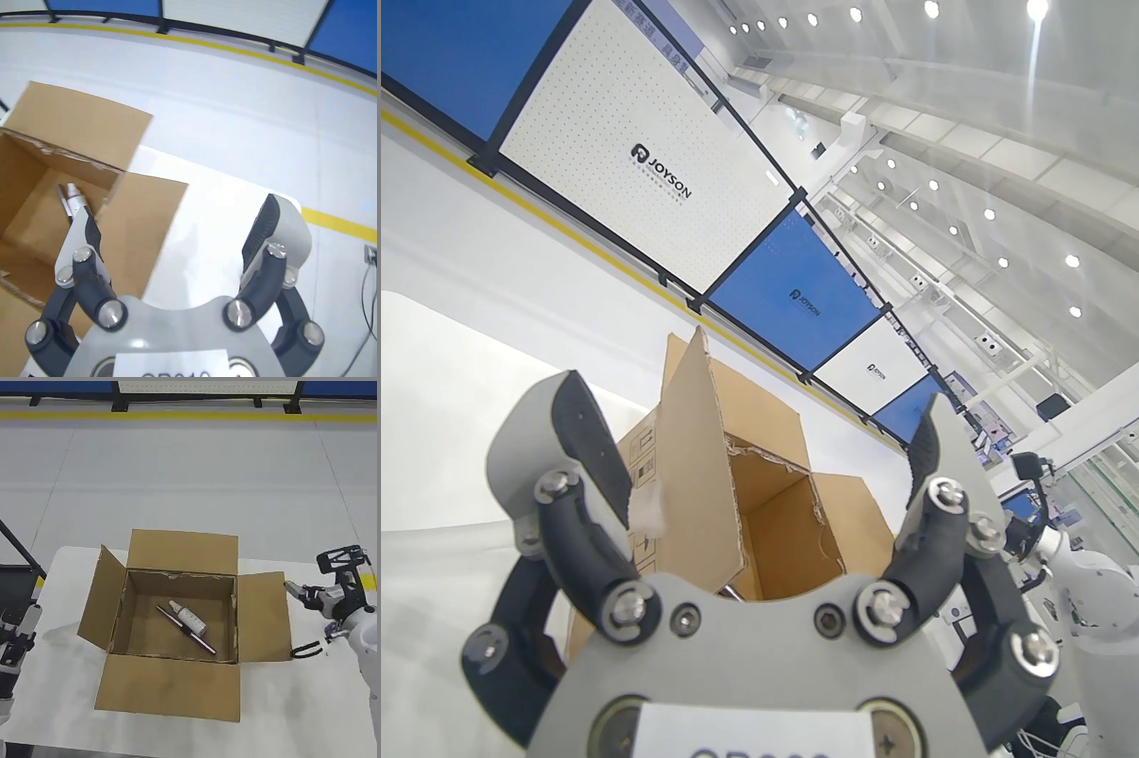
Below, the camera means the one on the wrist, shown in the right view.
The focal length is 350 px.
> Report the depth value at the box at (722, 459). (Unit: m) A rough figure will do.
0.23 m
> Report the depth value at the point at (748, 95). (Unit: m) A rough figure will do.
9.08 m
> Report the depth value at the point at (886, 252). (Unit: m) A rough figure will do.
8.46 m
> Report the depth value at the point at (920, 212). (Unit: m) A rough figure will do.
9.00 m
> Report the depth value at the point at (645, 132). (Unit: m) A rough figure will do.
1.85 m
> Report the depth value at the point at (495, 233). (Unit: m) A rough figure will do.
1.52 m
